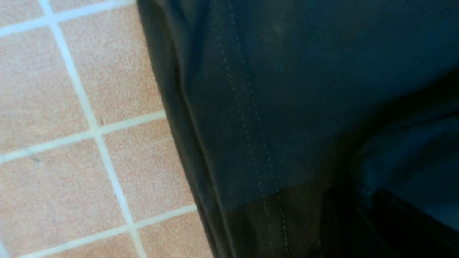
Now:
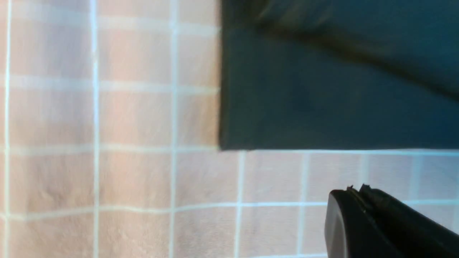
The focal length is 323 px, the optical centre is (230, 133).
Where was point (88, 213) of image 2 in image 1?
out of view
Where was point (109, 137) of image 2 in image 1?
out of view
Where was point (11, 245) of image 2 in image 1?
out of view
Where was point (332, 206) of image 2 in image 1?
on the gripper
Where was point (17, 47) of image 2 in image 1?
out of view
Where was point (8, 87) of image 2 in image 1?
out of view
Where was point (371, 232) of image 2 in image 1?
on the gripper
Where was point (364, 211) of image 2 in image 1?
on the gripper
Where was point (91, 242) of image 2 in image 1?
out of view
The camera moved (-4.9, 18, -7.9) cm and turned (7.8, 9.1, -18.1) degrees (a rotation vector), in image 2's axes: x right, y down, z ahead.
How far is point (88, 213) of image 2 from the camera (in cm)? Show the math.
Same point in image 1: out of view, so can't triangulate
Depth ≈ 19.9 cm
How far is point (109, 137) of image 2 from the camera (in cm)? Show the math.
Same point in image 1: out of view, so can't triangulate
Depth ≈ 19.8 cm
